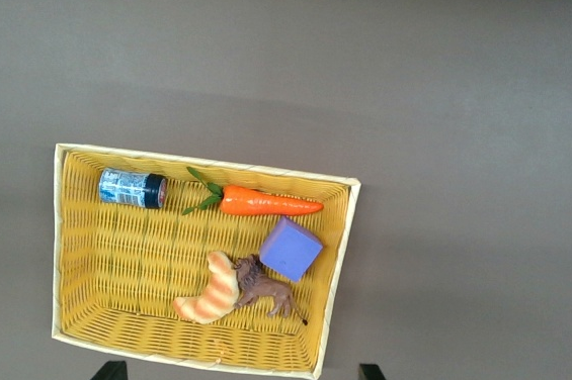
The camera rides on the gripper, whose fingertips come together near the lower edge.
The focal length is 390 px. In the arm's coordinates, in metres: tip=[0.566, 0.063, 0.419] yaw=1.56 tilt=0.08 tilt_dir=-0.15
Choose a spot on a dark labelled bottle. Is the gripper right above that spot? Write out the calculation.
Dark labelled bottle: at (132, 186)
Where the gripper would land: (265, 216)
Offset right in the picture ~ -0.176 m
Offset up in the picture ~ 0.048 m
Picture right, in the arm's axes = (cos(yaw), sin(yaw)) = (cos(1.56), sin(1.56)) = (0.011, 1.000)
Picture up, in the arm's axes = (-sin(yaw), cos(yaw)) = (-1.000, 0.011)
Move = offset right * picture right + offset up * picture up = -0.176 * (0.011, 1.000) + 0.048 * (-1.000, 0.011) = (-0.050, -0.175) m
Target = tip + move = (0.566, 0.063) + (-0.050, -0.175) = (0.516, -0.112) m
Distance to move = sqrt((-0.050)**2 + (-0.175)**2) = 0.182 m
Lined up (within 0.02 m)? 0.182 >= 0.02, so no
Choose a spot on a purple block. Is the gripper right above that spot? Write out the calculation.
Purple block: at (291, 248)
Where the gripper would land: (265, 216)
Offset right in the picture ~ 0.034 m
Offset up in the picture ~ -0.038 m
Picture right, in the arm's axes = (cos(yaw), sin(yaw)) = (cos(1.56), sin(1.56)) = (0.011, 1.000)
Picture up, in the arm's axes = (-sin(yaw), cos(yaw)) = (-1.000, 0.011)
Move = offset right * picture right + offset up * picture up = 0.034 * (0.011, 1.000) + (-0.038) * (-1.000, 0.011) = (0.038, 0.034) m
Target = tip + move = (0.566, 0.063) + (0.038, 0.034) = (0.604, 0.097) m
Distance to move = sqrt(0.038**2 + 0.034**2) = 0.051 m
Lined up (within 0.02 m)? 0.051 >= 0.02, so no
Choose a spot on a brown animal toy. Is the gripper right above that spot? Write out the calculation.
Brown animal toy: at (265, 290)
Where the gripper would land: (265, 216)
Offset right in the picture ~ -0.001 m
Offset up in the picture ~ -0.108 m
Picture right, in the arm's axes = (cos(yaw), sin(yaw)) = (cos(1.56), sin(1.56)) = (0.011, 1.000)
Picture up, in the arm's axes = (-sin(yaw), cos(yaw)) = (-1.000, 0.011)
Move = offset right * picture right + offset up * picture up = -0.001 * (0.011, 1.000) + (-0.108) * (-1.000, 0.011) = (0.108, -0.002) m
Target = tip + move = (0.566, 0.063) + (0.108, -0.002) = (0.674, 0.061) m
Distance to move = sqrt(0.108**2 + (-0.002)**2) = 0.108 m
Lined up (within 0.02 m)? 0.108 >= 0.02, so no
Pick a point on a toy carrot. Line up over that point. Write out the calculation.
Toy carrot: at (261, 202)
Where the gripper would land: (265, 216)
Offset right in the picture ~ -0.005 m
Offset up in the picture ~ 0.022 m
Picture right, in the arm's axes = (cos(yaw), sin(yaw)) = (cos(1.56), sin(1.56)) = (0.011, 1.000)
Picture up, in the arm's axes = (-sin(yaw), cos(yaw)) = (-1.000, 0.011)
Move = offset right * picture right + offset up * picture up = -0.005 * (0.011, 1.000) + 0.022 * (-1.000, 0.011) = (-0.022, -0.005) m
Target = tip + move = (0.566, 0.063) + (-0.022, -0.005) = (0.544, 0.058) m
Distance to move = sqrt((-0.022)**2 + (-0.005)**2) = 0.023 m
Lined up before the move (within 0.02 m)? 0.023 >= 0.02, so no
